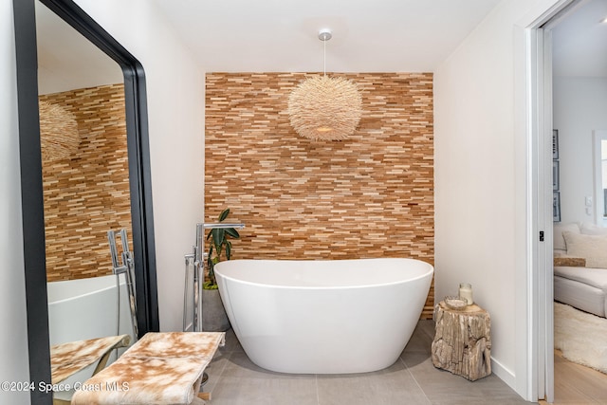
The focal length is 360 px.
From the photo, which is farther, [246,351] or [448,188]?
[448,188]

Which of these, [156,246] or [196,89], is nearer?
[156,246]

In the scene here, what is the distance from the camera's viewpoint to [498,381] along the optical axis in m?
2.33

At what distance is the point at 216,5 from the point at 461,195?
236 centimetres

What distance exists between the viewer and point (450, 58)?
3.21m

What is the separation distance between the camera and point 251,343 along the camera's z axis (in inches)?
96.6

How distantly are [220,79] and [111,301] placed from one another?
253 centimetres

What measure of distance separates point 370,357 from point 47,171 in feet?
6.89

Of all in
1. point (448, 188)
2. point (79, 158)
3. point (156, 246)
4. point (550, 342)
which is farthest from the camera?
point (448, 188)

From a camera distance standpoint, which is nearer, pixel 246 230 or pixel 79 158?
pixel 79 158

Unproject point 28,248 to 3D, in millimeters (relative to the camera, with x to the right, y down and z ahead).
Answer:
(-922, 156, 1209)

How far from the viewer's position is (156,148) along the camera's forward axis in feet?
8.03

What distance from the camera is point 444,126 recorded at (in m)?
3.36

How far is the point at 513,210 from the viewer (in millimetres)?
2242

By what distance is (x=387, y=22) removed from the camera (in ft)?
8.65

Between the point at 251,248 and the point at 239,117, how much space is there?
133 centimetres

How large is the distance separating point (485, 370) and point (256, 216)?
2290 mm

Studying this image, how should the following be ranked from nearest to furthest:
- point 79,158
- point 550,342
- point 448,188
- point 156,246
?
point 79,158 < point 550,342 < point 156,246 < point 448,188

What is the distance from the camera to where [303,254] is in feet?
11.9

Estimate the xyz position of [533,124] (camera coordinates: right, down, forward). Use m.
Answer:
(1.33, -0.45, 2.08)

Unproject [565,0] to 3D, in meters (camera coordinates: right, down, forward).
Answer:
(1.32, -1.02, 1.81)

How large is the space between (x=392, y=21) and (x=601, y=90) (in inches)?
56.4

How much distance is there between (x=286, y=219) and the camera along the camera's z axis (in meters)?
3.62
